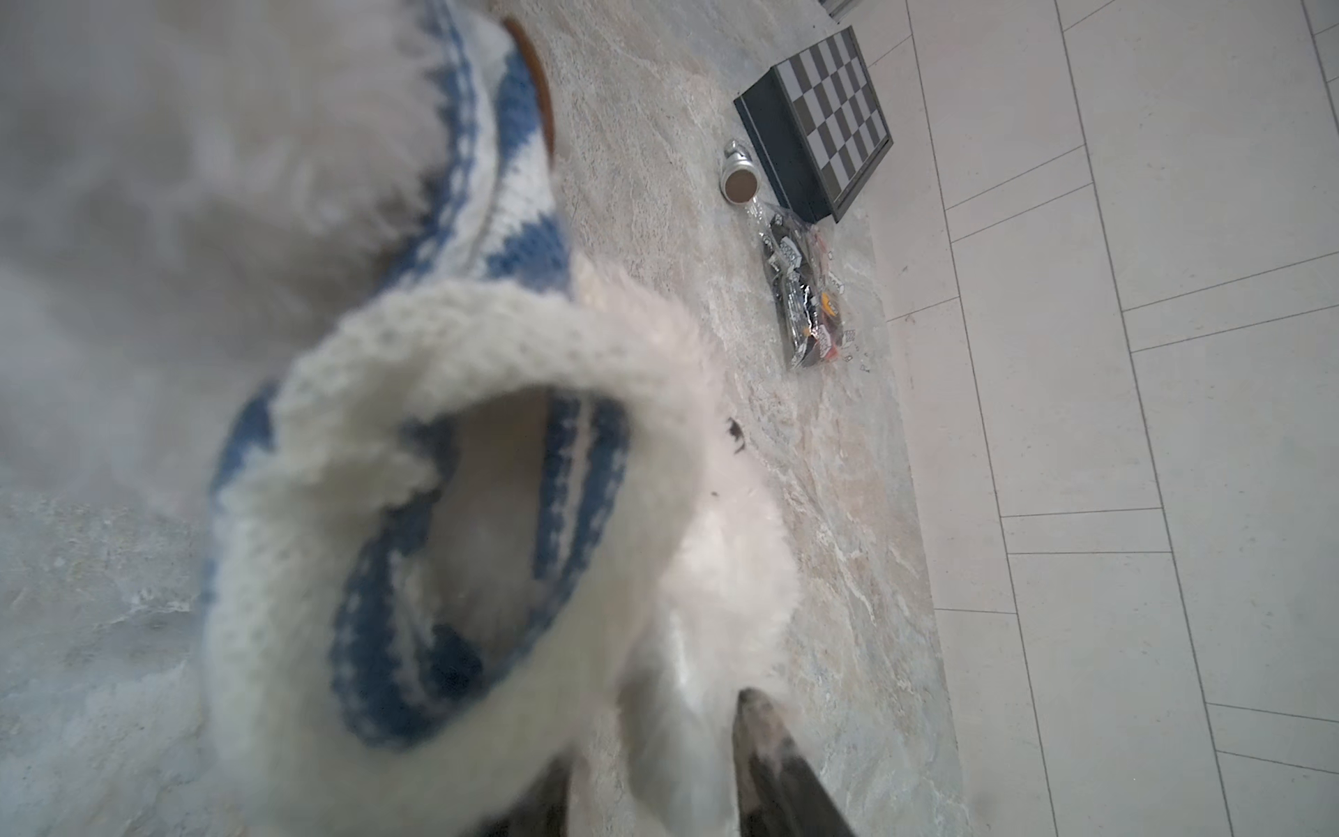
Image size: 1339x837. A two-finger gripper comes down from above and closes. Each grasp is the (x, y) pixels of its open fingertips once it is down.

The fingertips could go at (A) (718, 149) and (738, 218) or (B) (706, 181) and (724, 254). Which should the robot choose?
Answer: A

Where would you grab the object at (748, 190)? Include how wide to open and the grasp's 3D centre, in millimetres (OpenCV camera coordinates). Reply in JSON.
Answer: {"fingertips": [[725, 220], [734, 149]], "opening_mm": 68, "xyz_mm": [65, -190, 359]}

